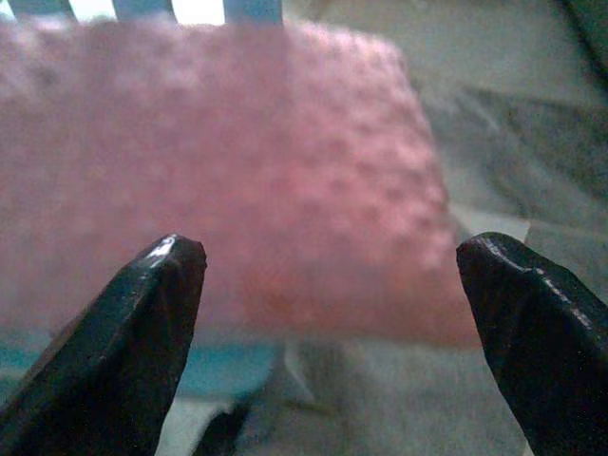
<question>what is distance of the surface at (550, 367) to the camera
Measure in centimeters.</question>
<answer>approx. 6.8 cm</answer>
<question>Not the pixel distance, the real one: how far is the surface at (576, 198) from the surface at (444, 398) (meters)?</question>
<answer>approx. 0.420 m</answer>
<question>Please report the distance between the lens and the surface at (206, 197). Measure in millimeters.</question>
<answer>approx. 165 mm</answer>
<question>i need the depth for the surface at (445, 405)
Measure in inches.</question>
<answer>approx. 18.7 in</answer>
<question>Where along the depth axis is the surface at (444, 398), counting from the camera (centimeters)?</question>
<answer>approx. 47.8 cm</answer>
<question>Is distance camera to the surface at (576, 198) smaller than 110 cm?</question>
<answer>yep</answer>
